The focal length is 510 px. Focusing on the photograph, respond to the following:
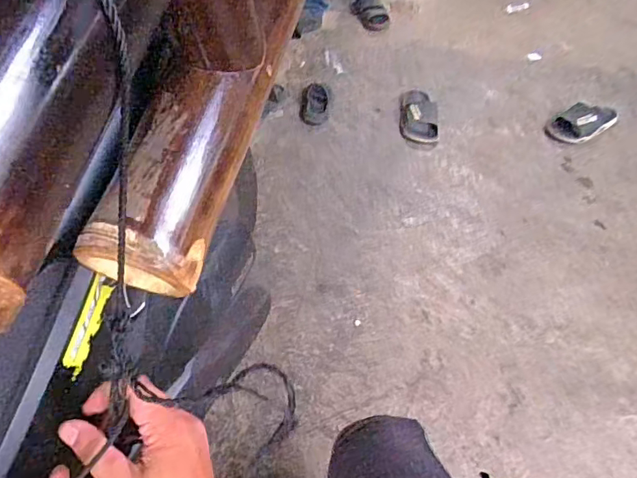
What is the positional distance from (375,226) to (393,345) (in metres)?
0.33

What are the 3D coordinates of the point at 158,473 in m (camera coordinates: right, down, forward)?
(-0.108, 0.158, 0.346)

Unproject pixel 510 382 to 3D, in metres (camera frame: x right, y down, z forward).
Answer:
(0.367, 0.274, 0.979)

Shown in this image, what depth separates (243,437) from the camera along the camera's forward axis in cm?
89.7

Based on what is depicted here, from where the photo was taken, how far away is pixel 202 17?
13.25 inches

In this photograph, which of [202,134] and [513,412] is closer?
[202,134]

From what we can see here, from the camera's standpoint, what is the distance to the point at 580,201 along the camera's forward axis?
4.314 feet

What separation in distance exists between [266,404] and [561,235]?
2.541 feet

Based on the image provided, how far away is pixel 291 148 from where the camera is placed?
56.26 inches

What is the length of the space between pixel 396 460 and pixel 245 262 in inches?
11.59

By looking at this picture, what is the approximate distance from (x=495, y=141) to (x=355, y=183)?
1.495ft

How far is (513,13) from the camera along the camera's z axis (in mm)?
2107

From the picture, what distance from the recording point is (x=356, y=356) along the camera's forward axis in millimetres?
1011

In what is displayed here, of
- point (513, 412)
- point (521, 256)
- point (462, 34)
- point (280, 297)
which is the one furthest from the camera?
point (462, 34)

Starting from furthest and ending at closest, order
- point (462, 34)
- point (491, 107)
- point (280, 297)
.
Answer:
point (462, 34), point (491, 107), point (280, 297)

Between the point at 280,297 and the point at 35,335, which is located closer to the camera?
the point at 35,335

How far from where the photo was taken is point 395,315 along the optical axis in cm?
108.5

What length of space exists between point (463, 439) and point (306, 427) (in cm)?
27.7

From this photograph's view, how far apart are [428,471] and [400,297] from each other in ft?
1.81

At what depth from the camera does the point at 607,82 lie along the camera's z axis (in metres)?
1.68

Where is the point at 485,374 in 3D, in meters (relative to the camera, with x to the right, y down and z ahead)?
(0.322, 0.261, 0.988)

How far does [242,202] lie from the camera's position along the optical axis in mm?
611

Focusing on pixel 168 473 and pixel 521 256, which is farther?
pixel 521 256
